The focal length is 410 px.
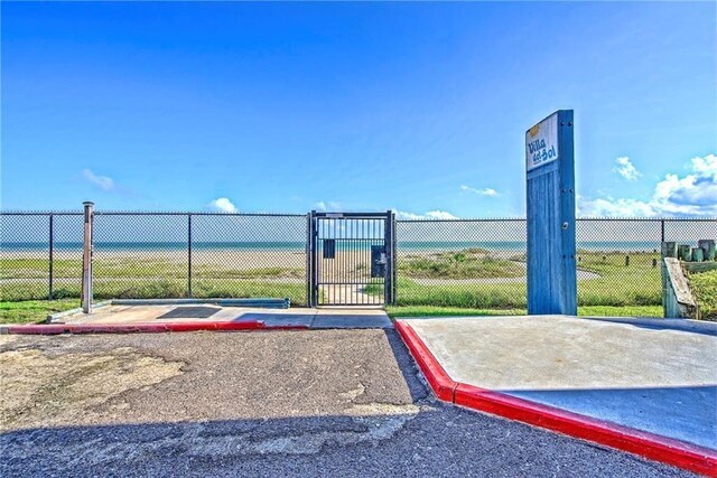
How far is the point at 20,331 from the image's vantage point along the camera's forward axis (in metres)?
6.99

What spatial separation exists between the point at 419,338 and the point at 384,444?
2826mm

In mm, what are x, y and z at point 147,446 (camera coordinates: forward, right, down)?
(3139, -1606, 1577)

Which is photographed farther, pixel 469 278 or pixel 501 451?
pixel 469 278

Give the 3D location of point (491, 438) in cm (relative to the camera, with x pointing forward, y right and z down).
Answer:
(321, 103, 155)

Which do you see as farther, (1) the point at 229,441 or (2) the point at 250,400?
(2) the point at 250,400

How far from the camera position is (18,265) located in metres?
23.8

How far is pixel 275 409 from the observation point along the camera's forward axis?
3.80 m

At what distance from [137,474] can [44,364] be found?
11.8 ft

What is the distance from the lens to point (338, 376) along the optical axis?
15.4 feet

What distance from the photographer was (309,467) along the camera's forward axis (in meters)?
2.82

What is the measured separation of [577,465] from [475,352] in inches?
90.7

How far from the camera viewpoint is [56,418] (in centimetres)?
365

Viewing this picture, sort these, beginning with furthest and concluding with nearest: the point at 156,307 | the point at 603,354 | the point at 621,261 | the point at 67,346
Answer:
the point at 621,261
the point at 156,307
the point at 67,346
the point at 603,354

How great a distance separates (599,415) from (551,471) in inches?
35.1

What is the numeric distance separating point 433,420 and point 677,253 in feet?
21.6

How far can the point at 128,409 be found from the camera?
3830mm

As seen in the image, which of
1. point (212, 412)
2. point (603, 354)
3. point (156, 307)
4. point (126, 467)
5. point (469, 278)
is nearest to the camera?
point (126, 467)

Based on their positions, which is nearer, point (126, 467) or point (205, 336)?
point (126, 467)

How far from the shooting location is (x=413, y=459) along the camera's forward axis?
2912mm

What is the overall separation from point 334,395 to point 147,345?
3624 mm

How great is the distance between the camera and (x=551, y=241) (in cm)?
743

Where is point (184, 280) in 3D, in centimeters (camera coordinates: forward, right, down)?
(1406, -594, 141)
